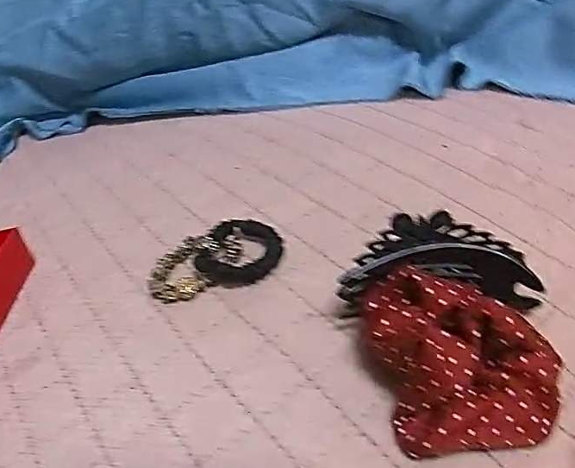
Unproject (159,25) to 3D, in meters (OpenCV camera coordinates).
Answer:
(-0.125, -0.237, 0.549)

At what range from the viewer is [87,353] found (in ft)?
0.925

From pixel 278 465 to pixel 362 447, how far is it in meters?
0.037

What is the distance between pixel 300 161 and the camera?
419 millimetres

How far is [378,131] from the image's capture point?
1.449 ft

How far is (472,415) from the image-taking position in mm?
194

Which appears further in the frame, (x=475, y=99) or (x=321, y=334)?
(x=475, y=99)

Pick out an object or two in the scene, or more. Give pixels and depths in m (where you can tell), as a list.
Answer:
- clip (439, 260): 0.258 m
- hair ties (217, 260)
- bed (154, 428): 0.231 m

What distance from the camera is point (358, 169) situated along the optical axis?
396 millimetres

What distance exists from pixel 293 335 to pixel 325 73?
345 millimetres

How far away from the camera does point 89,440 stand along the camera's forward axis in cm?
22.8

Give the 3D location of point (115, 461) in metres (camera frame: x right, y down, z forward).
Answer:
(-0.077, 0.103, 0.216)

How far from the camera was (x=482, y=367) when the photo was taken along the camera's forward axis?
0.206 meters

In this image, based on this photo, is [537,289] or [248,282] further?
[248,282]

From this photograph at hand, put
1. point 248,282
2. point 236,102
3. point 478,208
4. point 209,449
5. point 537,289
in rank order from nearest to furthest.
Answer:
point 209,449, point 537,289, point 248,282, point 478,208, point 236,102

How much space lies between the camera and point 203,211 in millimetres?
384

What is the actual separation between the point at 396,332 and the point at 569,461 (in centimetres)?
9.5

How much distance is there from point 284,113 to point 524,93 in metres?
0.238
